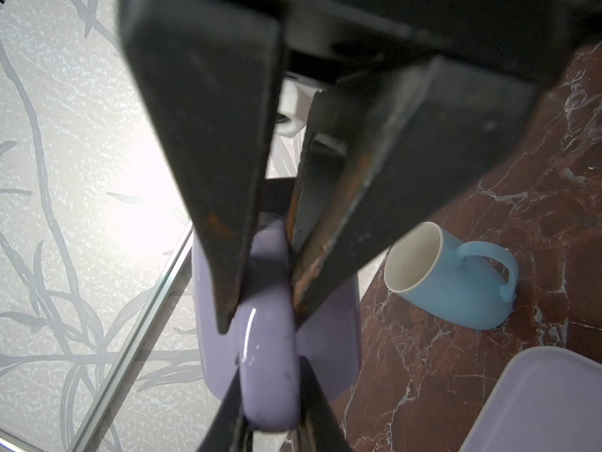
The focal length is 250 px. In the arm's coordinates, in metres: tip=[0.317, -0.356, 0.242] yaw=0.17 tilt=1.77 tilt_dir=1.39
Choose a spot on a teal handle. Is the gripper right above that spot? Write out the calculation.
Teal handle: pixel (473, 248)
Spot straight below the gripper: (275, 368)
Gap right in the picture ≈ 0.107 m
Gap up in the picture ≈ 0.129 m
Picture right, in the arm's axes = (cos(yaw), sin(yaw)) = (cos(0.17), sin(0.17)) = (0.986, 0.169)
Picture up, in the arm's axes = (-sin(yaw), cos(yaw)) = (-0.169, 0.986)
Move = gap right × picture right + gap up × picture up = 0.107 × (0.986, 0.169) + 0.129 × (-0.169, 0.986) = (0.084, 0.145) m
Goal = tip + move = (0.317, -0.356) + (0.084, 0.145) = (0.401, -0.211) m
Distance to move = √(0.084² + 0.145²) = 0.168 m
Lined up (within 0.02 m)? 0.168 ≥ 0.02, so no
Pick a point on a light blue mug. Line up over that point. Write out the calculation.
Light blue mug: pixel (438, 274)
Spot straight below the gripper: (275, 368)
Gap right in the picture ≈ 0.077 m
Gap up in the picture ≈ 0.146 m
Picture right, in the arm's axes = (cos(yaw), sin(yaw)) = (cos(0.17), sin(0.17)) = (0.986, 0.169)
Picture up, in the arm's axes = (-sin(yaw), cos(yaw)) = (-0.169, 0.986)
Move = gap right × picture right + gap up × picture up = 0.077 × (0.986, 0.169) + 0.146 × (-0.169, 0.986) = (0.051, 0.157) m
Goal = tip + move = (0.317, -0.356) + (0.051, 0.157) = (0.368, -0.199) m
Distance to move = √(0.051² + 0.157²) = 0.165 m
Lined up before moving (within 0.02 m)? 0.165 ≥ 0.02, so no
